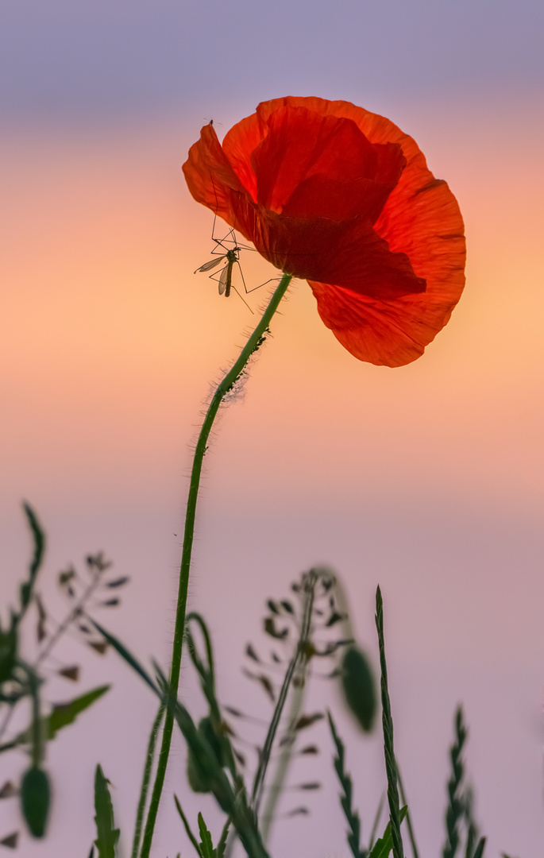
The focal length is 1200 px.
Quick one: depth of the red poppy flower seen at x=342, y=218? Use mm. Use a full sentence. Relative to the camera, the red poppy flower seen at x=342, y=218 sits at a depth of 276 mm.
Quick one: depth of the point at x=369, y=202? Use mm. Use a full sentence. Relative to the camera, the point at x=369, y=202 sits at a depth of 280 mm.
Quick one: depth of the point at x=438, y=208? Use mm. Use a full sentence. Relative to the camera, the point at x=438, y=208 sits at a depth of 304 mm.
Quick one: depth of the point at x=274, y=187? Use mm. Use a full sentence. Relative to the camera, the point at x=274, y=187 sits at a depth of 293 mm.
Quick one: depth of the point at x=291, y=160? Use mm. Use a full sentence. Relative to the camera, the point at x=291, y=160 sits at a depth of 293 mm.
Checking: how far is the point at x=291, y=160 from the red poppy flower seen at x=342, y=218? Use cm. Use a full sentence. Measured in 3D, the distance from the point at x=291, y=160 to the red poppy flower seen at x=342, y=218 is 2.6 cm.
